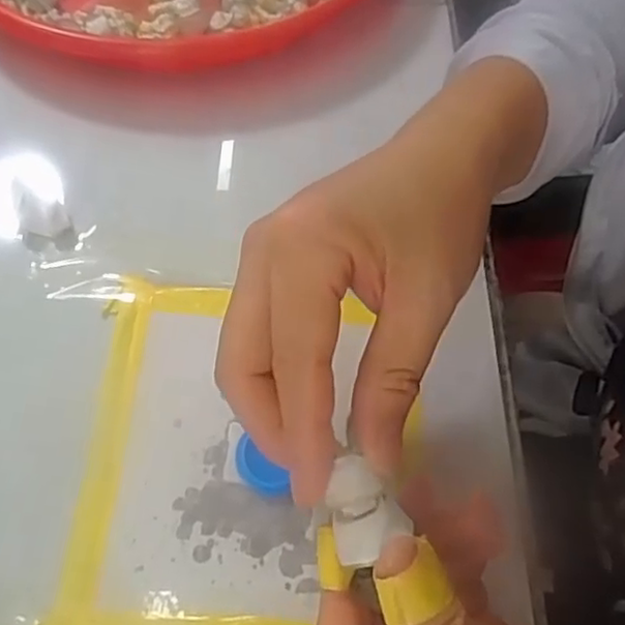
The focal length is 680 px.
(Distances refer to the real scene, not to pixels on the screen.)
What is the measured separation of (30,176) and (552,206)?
0.893 ft

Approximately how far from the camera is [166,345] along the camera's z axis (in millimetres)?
293

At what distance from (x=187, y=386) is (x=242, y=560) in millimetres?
73

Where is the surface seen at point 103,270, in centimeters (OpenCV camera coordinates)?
(-10.2, -2.1, 31.9)

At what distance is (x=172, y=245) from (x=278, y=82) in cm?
12.8

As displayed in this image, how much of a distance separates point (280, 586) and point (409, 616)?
7.9cm

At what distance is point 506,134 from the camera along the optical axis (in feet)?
0.757

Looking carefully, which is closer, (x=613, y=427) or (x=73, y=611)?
(x=73, y=611)

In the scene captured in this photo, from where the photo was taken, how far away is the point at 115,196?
0.337m

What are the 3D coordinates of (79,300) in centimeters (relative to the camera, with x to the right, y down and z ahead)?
(-10.9, -0.6, 30.7)

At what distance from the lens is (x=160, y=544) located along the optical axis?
25.6 centimetres

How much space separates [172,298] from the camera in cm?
30.8

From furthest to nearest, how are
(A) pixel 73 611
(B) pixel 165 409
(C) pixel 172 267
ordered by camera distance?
(C) pixel 172 267 > (B) pixel 165 409 > (A) pixel 73 611

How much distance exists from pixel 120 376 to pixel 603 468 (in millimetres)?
205

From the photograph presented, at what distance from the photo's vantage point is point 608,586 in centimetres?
28.6

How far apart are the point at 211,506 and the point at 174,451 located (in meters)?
0.027

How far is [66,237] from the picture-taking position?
324 millimetres

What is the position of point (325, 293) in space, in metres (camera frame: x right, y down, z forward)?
(0.003, -0.006, 0.186)

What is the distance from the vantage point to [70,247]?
32.3 centimetres

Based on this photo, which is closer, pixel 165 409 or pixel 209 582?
pixel 209 582

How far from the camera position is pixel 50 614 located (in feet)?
0.792

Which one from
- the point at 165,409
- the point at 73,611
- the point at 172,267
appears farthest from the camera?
the point at 172,267
